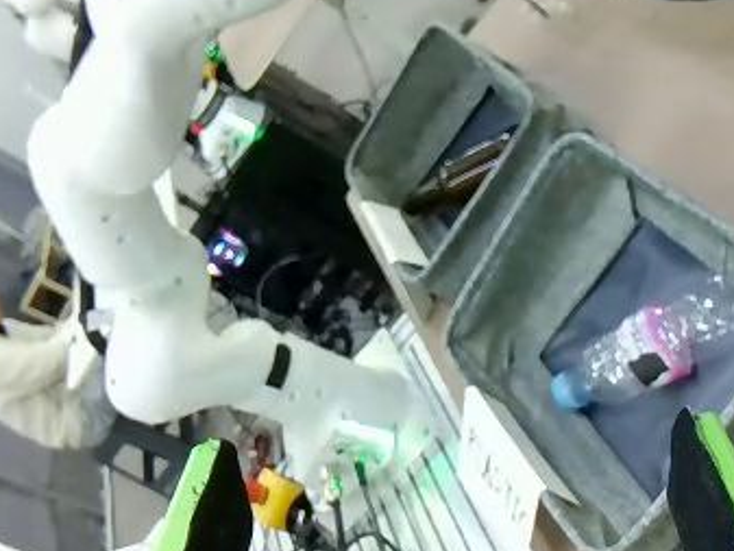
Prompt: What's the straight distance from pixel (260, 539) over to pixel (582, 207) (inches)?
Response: 29.9 in

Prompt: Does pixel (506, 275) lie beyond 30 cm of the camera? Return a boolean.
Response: true

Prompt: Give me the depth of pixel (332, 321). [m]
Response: 2.647 m

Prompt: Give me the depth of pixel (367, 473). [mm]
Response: 1024 mm

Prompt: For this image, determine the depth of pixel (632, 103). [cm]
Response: 74.9 cm

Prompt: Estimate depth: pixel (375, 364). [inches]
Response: 43.8 in

